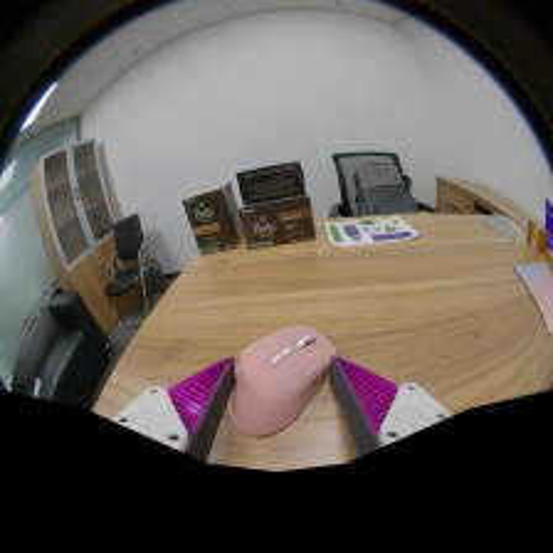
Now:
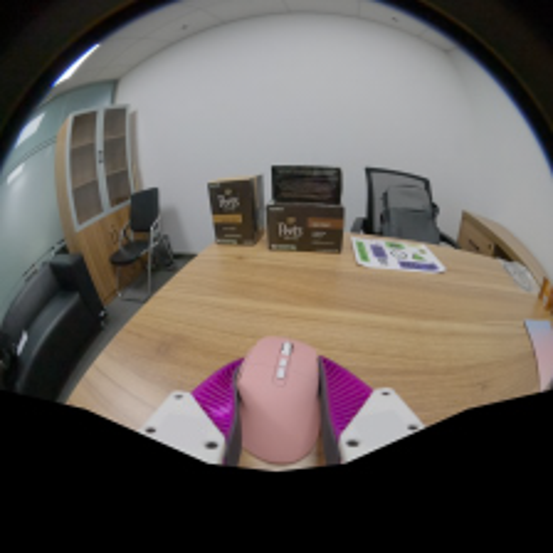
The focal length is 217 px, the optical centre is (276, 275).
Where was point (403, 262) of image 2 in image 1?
[376, 236]
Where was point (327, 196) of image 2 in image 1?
[291, 190]
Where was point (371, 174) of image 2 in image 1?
[339, 159]
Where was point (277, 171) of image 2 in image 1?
[242, 177]
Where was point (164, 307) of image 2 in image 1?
[162, 318]
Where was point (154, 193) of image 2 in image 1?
[135, 220]
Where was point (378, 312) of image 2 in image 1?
[355, 284]
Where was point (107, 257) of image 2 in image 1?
[102, 291]
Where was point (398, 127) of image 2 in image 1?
[358, 108]
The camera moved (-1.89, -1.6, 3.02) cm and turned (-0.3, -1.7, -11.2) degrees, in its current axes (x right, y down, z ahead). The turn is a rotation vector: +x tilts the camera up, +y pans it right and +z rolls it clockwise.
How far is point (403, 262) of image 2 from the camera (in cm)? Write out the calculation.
In image 1: (376, 236)
Lens distortion: too large to triangulate
Depth: about 38.0 cm
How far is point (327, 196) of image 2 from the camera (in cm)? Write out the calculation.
In image 1: (291, 190)
Lens distortion: too large to triangulate
Depth: about 37.9 cm
